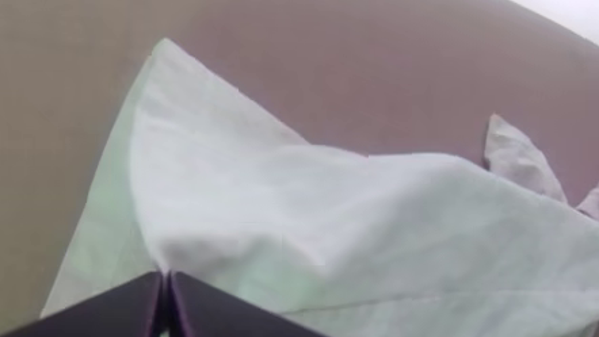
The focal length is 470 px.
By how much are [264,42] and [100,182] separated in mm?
150

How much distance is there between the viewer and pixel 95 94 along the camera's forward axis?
0.259 metres

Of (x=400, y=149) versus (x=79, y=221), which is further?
(x=400, y=149)

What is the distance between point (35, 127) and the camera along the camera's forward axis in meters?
0.238

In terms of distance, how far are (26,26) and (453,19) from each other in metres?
0.369

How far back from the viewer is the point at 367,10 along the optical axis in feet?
1.223

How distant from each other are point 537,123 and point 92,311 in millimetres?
473

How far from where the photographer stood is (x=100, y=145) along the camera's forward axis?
0.253 metres

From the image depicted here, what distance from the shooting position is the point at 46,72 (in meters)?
0.248

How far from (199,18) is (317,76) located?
0.092 m

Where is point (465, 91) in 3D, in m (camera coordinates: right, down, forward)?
(0.152, -0.066, 0.399)

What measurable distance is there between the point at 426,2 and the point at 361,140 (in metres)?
0.174

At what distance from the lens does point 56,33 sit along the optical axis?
25.7cm

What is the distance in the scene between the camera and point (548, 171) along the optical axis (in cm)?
39.3

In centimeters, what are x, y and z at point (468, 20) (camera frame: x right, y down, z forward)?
(17.6, -14.1, 43.2)

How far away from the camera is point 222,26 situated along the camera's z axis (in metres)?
0.309

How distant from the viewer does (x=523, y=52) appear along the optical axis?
466 mm

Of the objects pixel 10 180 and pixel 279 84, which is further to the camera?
pixel 279 84

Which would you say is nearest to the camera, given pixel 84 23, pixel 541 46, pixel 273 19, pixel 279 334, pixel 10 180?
pixel 279 334

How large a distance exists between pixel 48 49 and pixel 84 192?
0.096 meters

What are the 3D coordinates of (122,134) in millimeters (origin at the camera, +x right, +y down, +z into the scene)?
(-103, -20, 260)

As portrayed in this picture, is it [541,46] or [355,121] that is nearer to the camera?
[355,121]

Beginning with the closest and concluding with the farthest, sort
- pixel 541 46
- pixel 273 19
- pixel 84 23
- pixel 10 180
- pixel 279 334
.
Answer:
pixel 279 334 → pixel 10 180 → pixel 84 23 → pixel 273 19 → pixel 541 46
